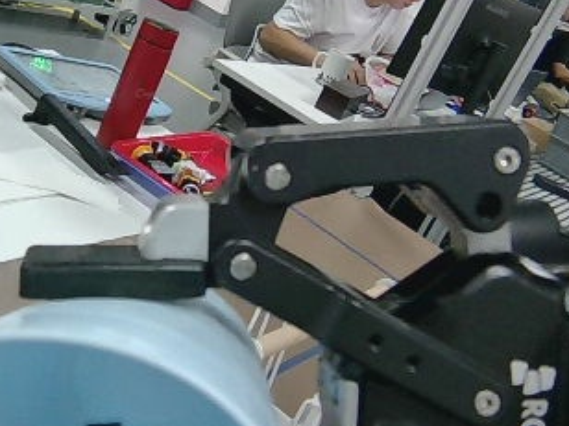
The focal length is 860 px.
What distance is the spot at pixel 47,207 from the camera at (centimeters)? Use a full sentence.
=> The camera's distance to the spot at pixel 47,207 comes out to 111.4 centimetres.
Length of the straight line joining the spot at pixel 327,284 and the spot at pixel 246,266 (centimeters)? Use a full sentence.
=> The segment joining the spot at pixel 327,284 and the spot at pixel 246,266 has a length of 1.7 centimetres.
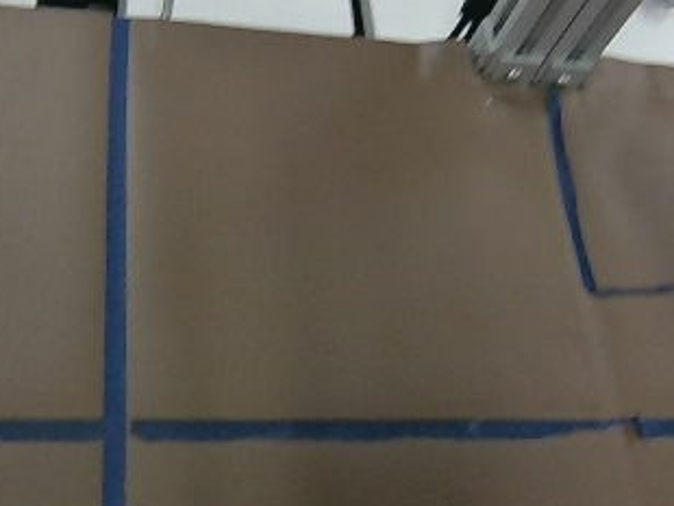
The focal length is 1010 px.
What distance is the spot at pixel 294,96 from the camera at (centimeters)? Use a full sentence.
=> The camera's distance to the spot at pixel 294,96 comes out to 54.6 centimetres.
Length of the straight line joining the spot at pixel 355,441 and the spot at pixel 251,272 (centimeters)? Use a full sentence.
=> The segment joining the spot at pixel 355,441 and the spot at pixel 251,272 has a length of 9.5 centimetres.
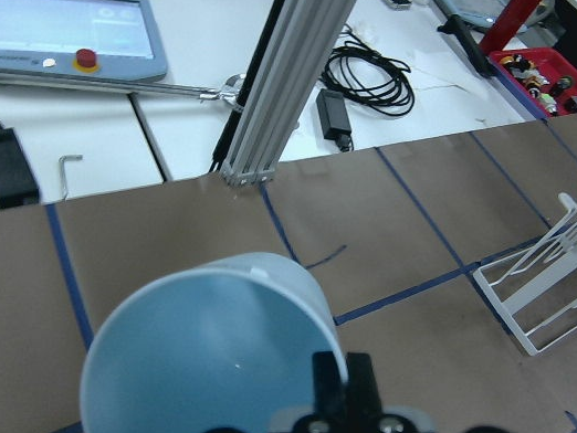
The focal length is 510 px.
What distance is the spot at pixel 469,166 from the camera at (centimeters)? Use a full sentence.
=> The camera's distance to the spot at pixel 469,166 comes out to 88.3 centimetres.
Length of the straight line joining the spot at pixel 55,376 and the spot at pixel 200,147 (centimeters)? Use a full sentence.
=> The segment joining the spot at pixel 55,376 and the spot at pixel 200,147 has a length of 42.3 centimetres.
